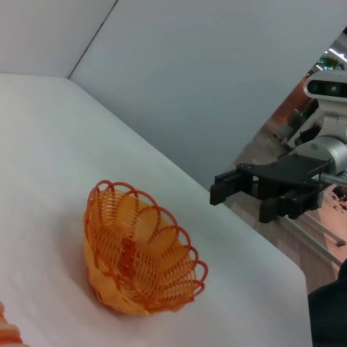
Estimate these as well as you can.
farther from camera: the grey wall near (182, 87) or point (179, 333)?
The grey wall near (182, 87)
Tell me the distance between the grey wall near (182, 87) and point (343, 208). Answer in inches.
190.0 in
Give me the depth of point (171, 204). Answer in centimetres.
66.6 cm
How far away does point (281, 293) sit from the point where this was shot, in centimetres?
65.7 cm
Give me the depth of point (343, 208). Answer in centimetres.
520.2 cm
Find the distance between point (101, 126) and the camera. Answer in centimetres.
74.9 cm
